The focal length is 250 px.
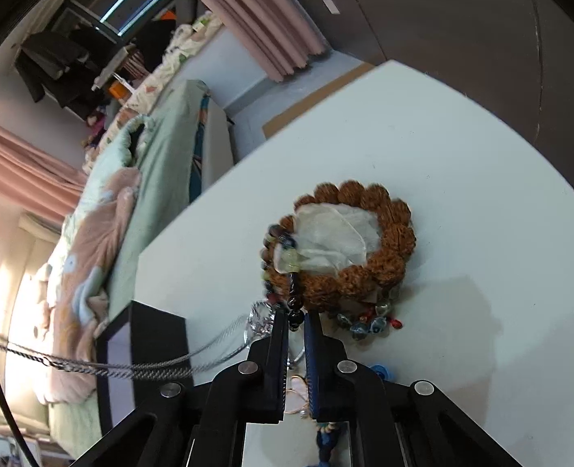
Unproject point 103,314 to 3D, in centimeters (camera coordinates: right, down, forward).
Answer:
(-34.3, 14.2, 35.7)

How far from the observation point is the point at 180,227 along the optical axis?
0.985ft

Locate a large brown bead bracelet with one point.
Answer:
[395, 235]

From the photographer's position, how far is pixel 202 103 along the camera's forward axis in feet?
3.74

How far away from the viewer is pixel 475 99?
0.48 m

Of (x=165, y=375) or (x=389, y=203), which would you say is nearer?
(x=389, y=203)

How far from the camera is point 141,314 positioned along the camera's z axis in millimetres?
176

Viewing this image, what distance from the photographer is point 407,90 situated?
0.18 metres

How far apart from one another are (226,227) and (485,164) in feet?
0.73

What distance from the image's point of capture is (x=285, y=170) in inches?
8.89

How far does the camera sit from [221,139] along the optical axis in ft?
3.56

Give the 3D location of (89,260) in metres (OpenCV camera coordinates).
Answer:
(-0.442, 0.048, 0.430)

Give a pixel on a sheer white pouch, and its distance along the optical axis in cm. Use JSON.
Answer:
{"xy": [335, 235], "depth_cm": 13.2}

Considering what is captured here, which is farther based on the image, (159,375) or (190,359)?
(190,359)

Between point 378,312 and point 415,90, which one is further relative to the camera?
point 415,90

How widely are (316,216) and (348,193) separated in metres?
0.03

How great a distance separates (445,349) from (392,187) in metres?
0.10

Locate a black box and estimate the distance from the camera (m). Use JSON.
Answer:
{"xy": [155, 340], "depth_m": 0.173}

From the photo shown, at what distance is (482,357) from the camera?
0.08 metres

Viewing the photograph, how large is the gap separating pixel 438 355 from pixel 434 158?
0.398ft

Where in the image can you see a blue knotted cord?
[326, 463]
